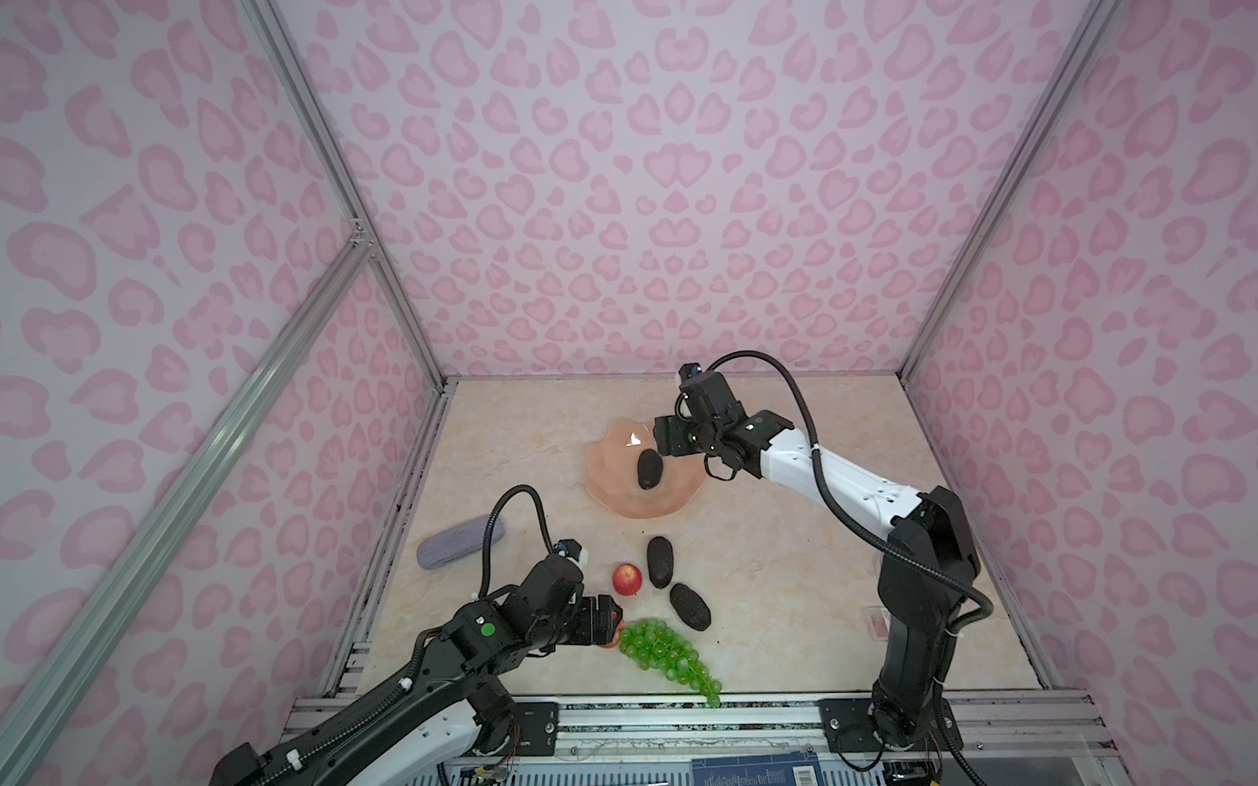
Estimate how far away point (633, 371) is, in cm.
125.4
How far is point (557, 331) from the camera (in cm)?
117.1
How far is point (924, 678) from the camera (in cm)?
59.0
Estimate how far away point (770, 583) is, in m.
0.903
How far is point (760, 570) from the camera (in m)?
0.913
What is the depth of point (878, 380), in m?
1.234
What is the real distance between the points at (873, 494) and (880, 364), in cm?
84.2
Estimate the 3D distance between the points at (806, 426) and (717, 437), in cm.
12.8
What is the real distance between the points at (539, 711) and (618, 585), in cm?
22.4
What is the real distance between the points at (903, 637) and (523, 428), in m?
0.849
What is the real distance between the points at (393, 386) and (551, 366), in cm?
36.4
